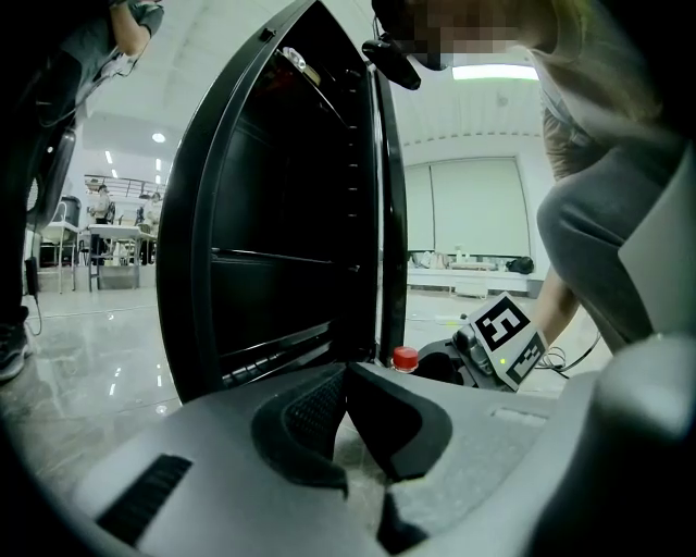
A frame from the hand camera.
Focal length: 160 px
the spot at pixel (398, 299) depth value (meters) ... 0.4
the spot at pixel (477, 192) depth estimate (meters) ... 2.5
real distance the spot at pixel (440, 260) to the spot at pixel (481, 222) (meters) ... 1.1
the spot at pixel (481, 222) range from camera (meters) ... 2.5
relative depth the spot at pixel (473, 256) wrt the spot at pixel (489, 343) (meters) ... 2.4
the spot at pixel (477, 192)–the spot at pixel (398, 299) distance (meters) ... 3.7
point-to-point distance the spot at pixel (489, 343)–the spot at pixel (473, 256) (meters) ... 3.3
